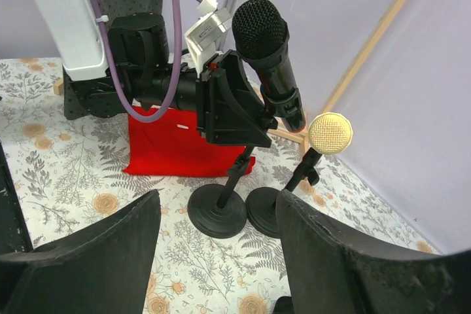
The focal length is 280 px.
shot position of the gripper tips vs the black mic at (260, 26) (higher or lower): Lower.
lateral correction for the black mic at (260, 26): Right by 4 centimetres.
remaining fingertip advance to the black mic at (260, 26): 16 centimetres.
